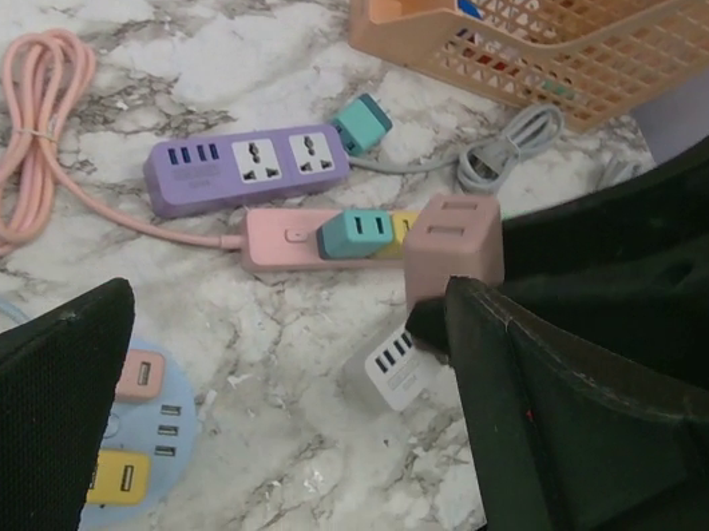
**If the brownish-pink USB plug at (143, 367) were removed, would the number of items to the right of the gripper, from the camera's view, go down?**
no

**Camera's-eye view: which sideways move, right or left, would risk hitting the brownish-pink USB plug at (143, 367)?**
left

